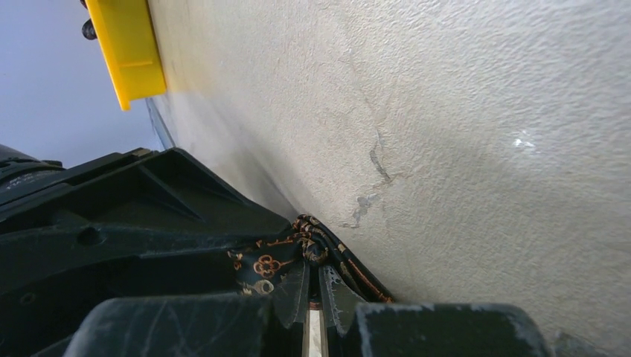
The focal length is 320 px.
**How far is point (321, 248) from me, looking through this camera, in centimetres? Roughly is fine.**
14 cm

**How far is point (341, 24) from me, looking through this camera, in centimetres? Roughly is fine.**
10 cm

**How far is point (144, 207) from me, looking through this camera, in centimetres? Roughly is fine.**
15 cm

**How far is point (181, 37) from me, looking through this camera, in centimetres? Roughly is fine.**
29 cm

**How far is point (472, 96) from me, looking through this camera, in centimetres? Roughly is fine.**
7 cm

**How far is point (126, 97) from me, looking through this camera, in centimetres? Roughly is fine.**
43 cm

